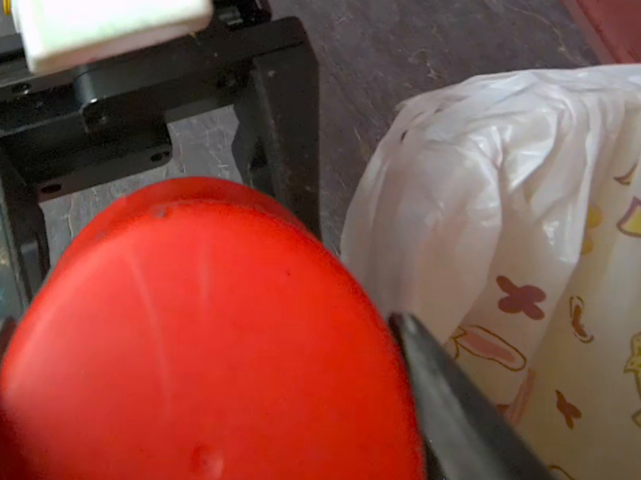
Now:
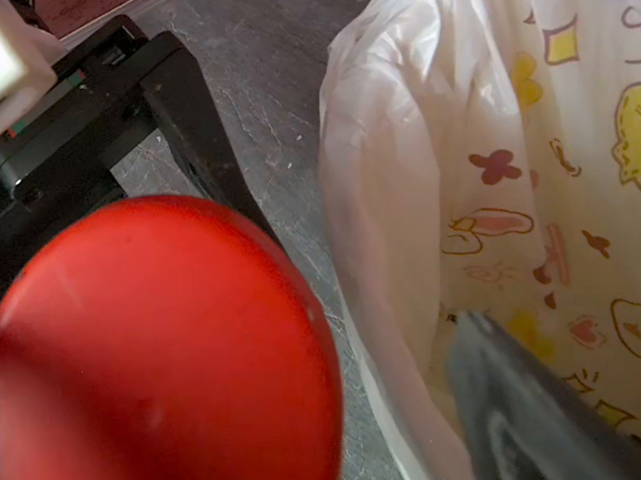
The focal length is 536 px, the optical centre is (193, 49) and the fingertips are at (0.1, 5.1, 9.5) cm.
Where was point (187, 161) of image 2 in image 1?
[261, 158]
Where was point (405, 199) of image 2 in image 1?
[438, 293]
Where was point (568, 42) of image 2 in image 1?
out of view
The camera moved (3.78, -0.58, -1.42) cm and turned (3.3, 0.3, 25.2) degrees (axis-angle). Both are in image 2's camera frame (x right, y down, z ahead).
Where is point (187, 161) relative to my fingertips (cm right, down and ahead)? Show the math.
Match in image 1: (261, 158)
Lens distortion: small
With the camera's turn undone = (261, 158) rotated by (-3.3, -0.3, -25.2) degrees = (306, 150)
Disparity in x = 306 - 187 = 119 px
Pixels from centre = 306 - 193 = 113 px
Depth = (focal length · move right - pixels from centre · move ahead) / disparity = (536 · 3.78 - 113 · (-1.42)) / 119 = (2026.08 - (-160.46)) / 119 = 2186.54 / 119 = 18.4 cm
Right of the camera ≈ -0.2 cm
Down from the camera ≈ 3.6 cm
From the fingertips = (right, down, depth) - fingertips = (-0.2, 3.6, 18.4) - (0.1, 5.1, 9.5) = (-0.3, -1.5, 8.9) cm
Would closing now pinch that exact spot? no
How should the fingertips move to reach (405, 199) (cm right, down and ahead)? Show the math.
Match in image 1: (438, 293)
Lens distortion: small
With the camera's turn undone = (438, 293) rotated by (-3.3, -0.3, -25.2) degrees = (529, 198)
Disparity in x = 529 - 405 = 124 px
Pixels from centre = 529 - 193 = 336 px
Depth = (focal length · move right - pixels from centre · move ahead) / disparity = (536 · 3.78 - 336 · (-1.42)) / 124 = (2026.08 - (-477.12)) / 124 = 2503.2 / 124 = 20.2 cm
Right of the camera ≈ 8.0 cm
Down from the camera ≈ 5.3 cm
From the fingertips = (right, down, depth) - fingertips = (8.0, 5.3, 20.2) - (0.1, 5.1, 9.5) = (7.9, 0.2, 10.7) cm
Would closing now pinch that exact spot? no
